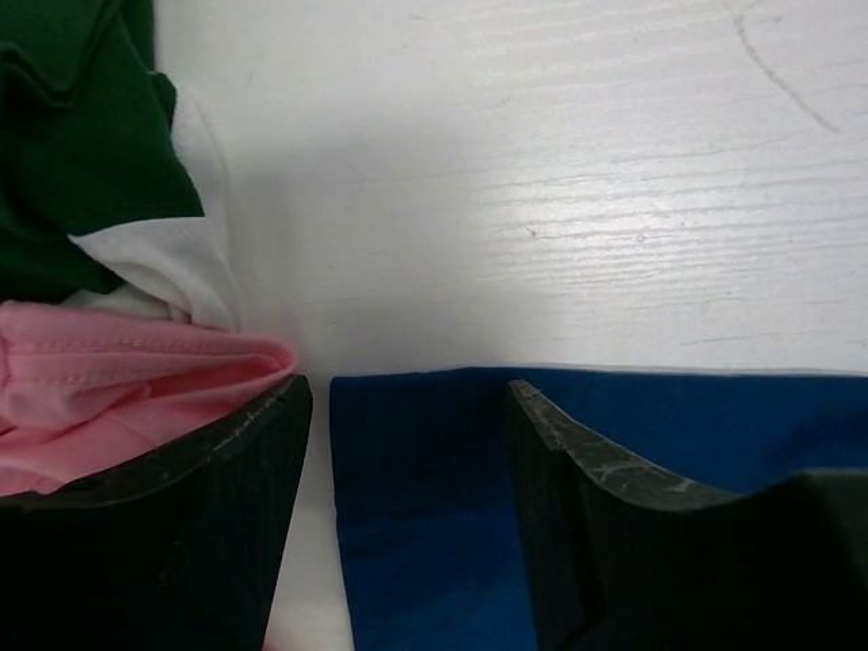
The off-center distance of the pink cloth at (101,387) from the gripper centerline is 6 cm left.
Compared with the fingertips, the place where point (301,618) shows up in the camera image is lower.
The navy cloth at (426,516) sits 4 cm from the gripper's fingertips.
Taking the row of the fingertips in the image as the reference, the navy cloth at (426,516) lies below it.
